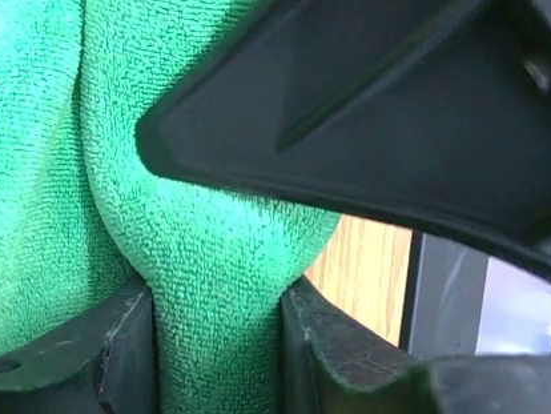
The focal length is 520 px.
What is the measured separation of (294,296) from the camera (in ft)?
0.36

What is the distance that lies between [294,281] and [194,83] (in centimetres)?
4.9

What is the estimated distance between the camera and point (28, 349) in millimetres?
81

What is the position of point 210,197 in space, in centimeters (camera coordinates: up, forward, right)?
(0.2, 10.9, -1.4)

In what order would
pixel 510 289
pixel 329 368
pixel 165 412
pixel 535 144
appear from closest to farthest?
pixel 329 368
pixel 535 144
pixel 165 412
pixel 510 289

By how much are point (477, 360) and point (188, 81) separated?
0.08m

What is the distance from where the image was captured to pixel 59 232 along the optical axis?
11.8cm

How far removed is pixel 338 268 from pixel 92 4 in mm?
170

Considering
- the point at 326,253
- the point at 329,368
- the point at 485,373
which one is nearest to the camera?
the point at 485,373

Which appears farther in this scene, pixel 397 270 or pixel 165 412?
pixel 397 270

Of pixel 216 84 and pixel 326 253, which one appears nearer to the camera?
pixel 216 84

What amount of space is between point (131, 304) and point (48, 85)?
0.05m

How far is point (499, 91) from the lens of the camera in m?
0.09

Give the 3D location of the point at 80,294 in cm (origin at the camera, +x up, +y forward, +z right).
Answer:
(-2.1, 12.4, -4.7)

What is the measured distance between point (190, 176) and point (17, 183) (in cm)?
3.6

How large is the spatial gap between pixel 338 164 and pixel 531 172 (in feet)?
0.11

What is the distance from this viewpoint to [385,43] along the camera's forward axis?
0.10m

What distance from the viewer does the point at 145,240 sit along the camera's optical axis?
0.357ft

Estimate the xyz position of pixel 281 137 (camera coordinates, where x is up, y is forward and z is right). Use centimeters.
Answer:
(1.4, 10.4, 0.1)

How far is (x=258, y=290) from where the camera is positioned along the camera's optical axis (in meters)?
0.11

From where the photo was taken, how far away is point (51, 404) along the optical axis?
5.6cm

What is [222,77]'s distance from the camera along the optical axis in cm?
10.5

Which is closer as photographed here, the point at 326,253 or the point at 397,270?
the point at 326,253
